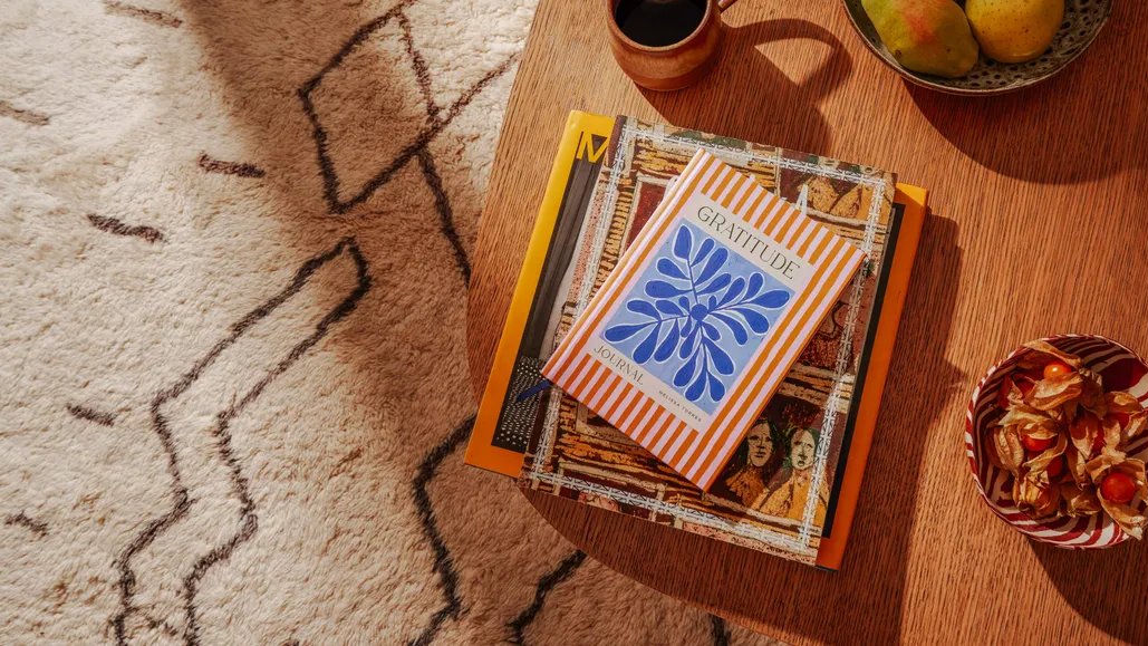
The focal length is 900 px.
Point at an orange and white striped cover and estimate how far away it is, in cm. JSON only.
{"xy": [702, 317], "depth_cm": 67.3}
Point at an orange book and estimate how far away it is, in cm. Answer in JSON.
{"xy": [803, 398], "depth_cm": 67.5}
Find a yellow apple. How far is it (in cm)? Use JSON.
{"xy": [1015, 10], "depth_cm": 63.6}
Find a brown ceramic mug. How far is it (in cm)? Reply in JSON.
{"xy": [707, 31], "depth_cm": 66.0}
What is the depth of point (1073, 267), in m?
0.702
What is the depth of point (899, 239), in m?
0.694
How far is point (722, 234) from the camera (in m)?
0.681
